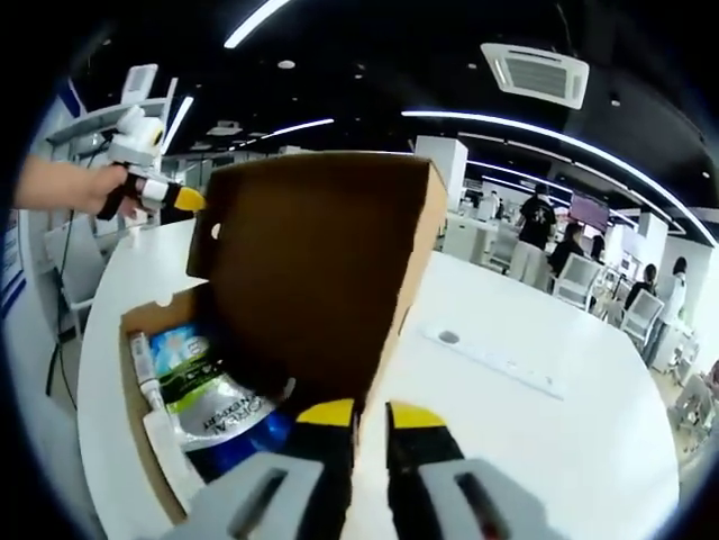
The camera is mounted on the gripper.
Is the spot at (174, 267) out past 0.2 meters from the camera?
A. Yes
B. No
A
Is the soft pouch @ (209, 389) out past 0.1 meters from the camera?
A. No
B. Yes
B
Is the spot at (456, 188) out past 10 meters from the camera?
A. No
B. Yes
A
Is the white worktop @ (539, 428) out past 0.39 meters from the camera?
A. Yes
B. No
B
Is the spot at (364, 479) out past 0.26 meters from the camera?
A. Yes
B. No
B
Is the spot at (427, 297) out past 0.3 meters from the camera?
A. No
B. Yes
B
